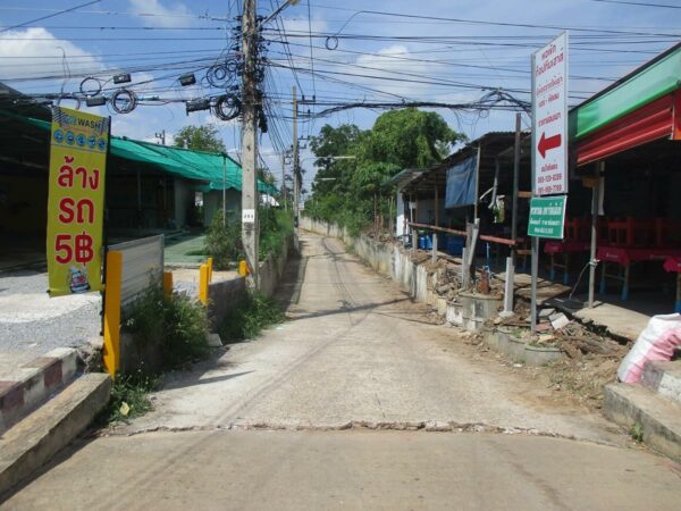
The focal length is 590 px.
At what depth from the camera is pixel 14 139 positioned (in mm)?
14852

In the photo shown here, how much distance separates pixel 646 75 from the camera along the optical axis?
247 inches

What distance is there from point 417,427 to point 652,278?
6.62 m

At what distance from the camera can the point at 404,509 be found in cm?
346

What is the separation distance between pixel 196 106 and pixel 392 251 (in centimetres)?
1095

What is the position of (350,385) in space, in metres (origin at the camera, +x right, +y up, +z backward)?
(0.11, -1.52, -6.89)

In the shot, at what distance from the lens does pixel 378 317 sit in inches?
571

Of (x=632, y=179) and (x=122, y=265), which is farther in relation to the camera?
(x=632, y=179)

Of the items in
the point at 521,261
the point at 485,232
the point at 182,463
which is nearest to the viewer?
the point at 182,463

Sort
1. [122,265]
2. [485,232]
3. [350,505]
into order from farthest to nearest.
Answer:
1. [485,232]
2. [122,265]
3. [350,505]

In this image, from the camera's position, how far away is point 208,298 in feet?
31.7

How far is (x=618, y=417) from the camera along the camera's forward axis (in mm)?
5391

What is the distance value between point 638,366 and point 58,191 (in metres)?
5.64

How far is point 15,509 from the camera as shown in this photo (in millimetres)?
3422

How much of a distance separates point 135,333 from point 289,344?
13.4 feet

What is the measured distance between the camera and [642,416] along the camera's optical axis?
4.89 meters

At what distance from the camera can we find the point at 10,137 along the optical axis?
48.2 ft

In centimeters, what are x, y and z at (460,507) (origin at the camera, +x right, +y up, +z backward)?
(71, -150, -350)

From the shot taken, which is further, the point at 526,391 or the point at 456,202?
the point at 456,202

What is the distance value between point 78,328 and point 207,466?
10.9 ft

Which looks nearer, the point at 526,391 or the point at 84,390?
the point at 84,390

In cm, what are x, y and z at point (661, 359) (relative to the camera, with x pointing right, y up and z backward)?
(303, -98, -557)

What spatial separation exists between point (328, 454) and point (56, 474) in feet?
6.18
